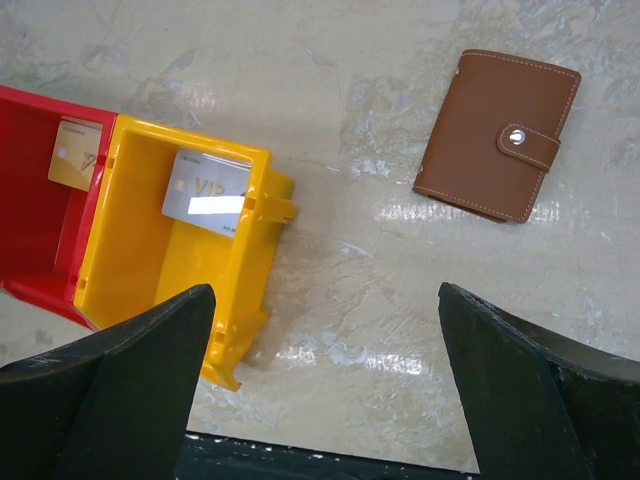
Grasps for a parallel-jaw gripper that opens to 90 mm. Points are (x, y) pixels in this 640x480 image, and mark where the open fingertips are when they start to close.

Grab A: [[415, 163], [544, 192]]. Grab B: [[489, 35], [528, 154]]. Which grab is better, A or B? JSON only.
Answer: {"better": "A", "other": "finger_hits_object"}

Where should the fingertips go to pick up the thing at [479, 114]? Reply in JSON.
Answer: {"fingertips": [[416, 159], [543, 195]]}

